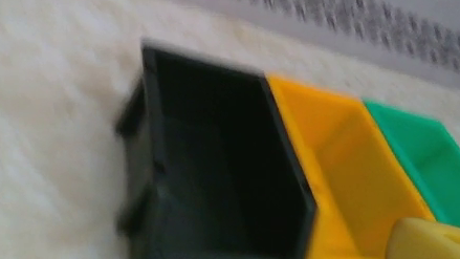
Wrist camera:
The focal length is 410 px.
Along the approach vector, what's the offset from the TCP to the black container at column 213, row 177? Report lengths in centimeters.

22.6 cm

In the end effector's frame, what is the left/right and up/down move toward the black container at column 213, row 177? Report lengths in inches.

Right: 1.1 in / down: 6.4 in

